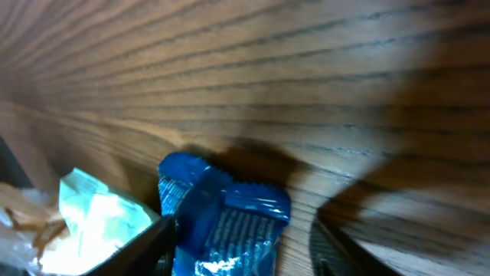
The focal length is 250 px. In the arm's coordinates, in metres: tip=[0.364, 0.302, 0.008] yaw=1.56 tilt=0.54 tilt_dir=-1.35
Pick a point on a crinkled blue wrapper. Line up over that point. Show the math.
Crinkled blue wrapper: at (232, 215)
Where the gripper would land: (242, 227)
Gap right in the image ≈ -0.003 m
Gap up in the image ≈ 0.008 m
Image right, in the arm's axes = (cos(yaw), sin(yaw)) = (cos(1.56), sin(1.56)) = (0.011, 1.000)
Image up, in the arm's axes = (-sin(yaw), cos(yaw)) = (-1.000, 0.011)
Move = gap right × image right + gap up × image up = -0.003 × (0.011, 1.000) + 0.008 × (-1.000, 0.011) = (-0.008, -0.003) m
Goal = tip + move = (0.364, 0.302) + (-0.008, -0.003) = (0.356, 0.299) m
Distance to move = √((-0.008)² + (-0.003)²) = 0.009 m
Lined up before moving (within 0.02 m)? 0.009 < 0.02, so yes
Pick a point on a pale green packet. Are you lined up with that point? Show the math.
Pale green packet: at (106, 217)
Where the gripper would land: (242, 227)
Gap right in the image ≈ -0.075 m
Gap up in the image ≈ -0.025 m (as if seen from straight overhead; perspective puts the point's pixel above the landing spot)
Image right, in the arm's axes = (cos(yaw), sin(yaw)) = (cos(1.56), sin(1.56)) = (0.011, 1.000)
Image up, in the arm's axes = (-sin(yaw), cos(yaw)) = (-1.000, 0.011)
Move = gap right × image right + gap up × image up = -0.075 × (0.011, 1.000) + (-0.025) × (-1.000, 0.011) = (0.024, -0.075) m
Goal = tip + move = (0.364, 0.302) + (0.024, -0.075) = (0.388, 0.227) m
Distance to move = √(0.024² + (-0.075)²) = 0.079 m
Lined up (within 0.02 m)? 0.079 ≥ 0.02, so no
